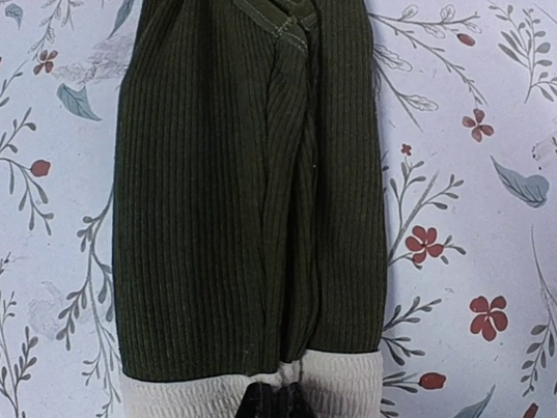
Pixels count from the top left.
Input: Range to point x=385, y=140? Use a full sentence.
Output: Seen from the camera, point x=385, y=140 lies at a depth of 11.5 centimetres.
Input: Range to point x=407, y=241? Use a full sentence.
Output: Seen from the camera, point x=407, y=241 lies at a depth of 10.9 centimetres.
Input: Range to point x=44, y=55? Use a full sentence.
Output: Seen from the camera, point x=44, y=55 lies at a depth of 13.2 centimetres.
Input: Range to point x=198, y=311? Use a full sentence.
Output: Seen from the camera, point x=198, y=311 lies at a depth of 9.7 centimetres.
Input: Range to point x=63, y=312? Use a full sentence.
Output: Seen from the camera, point x=63, y=312 lies at a depth of 11.3 centimetres.
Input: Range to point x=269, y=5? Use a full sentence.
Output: Seen from the camera, point x=269, y=5 lies at a depth of 11.5 centimetres.
